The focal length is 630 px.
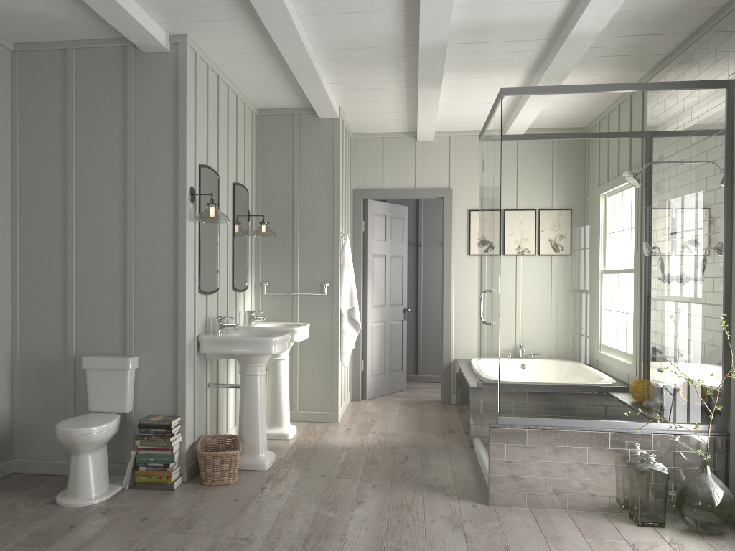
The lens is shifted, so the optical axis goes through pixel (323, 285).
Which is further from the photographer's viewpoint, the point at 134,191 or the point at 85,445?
the point at 134,191

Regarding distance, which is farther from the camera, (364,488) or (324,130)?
(324,130)

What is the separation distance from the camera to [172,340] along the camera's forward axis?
13.0ft

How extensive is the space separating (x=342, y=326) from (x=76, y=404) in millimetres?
2446

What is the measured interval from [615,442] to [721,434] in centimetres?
54

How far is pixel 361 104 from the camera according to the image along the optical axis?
18.0 feet

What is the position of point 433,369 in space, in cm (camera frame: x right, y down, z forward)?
(135, 104, 779)

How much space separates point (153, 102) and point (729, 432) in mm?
3814

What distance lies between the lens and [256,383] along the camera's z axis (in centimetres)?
426

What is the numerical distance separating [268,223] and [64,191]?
1801 millimetres

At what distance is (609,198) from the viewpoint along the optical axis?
3.51 m

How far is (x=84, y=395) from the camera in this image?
13.3 ft

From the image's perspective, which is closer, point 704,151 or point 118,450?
point 704,151

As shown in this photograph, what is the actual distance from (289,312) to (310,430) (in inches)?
41.2

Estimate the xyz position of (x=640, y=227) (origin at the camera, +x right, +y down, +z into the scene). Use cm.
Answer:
(174, -32, 348)

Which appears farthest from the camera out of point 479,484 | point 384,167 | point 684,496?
point 384,167

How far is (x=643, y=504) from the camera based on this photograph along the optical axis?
3280 mm

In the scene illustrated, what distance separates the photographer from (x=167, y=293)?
397cm

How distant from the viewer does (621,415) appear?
138 inches

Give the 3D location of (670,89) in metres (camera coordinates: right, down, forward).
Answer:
(1.88, -1.06, 3.44)

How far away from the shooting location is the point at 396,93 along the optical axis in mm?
5147

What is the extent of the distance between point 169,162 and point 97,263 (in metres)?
0.79

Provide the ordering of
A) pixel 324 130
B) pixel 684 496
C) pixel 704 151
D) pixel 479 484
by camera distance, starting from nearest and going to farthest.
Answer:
pixel 684 496, pixel 704 151, pixel 479 484, pixel 324 130
